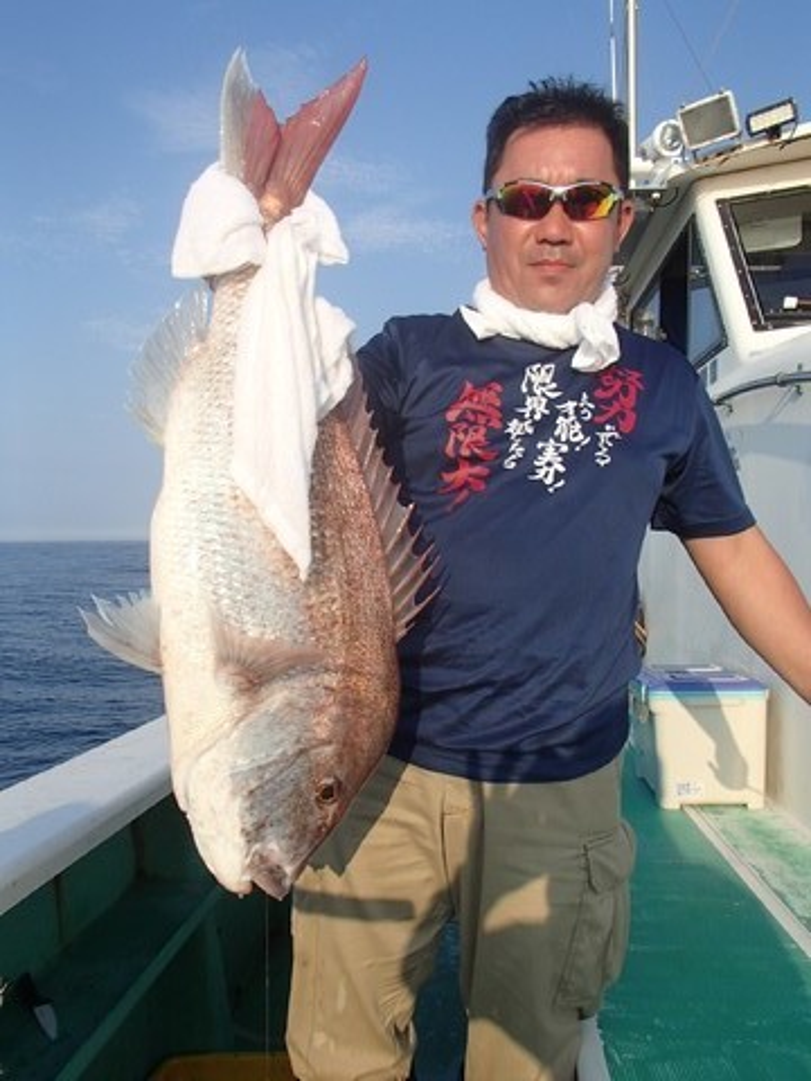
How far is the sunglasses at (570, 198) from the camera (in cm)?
98.2
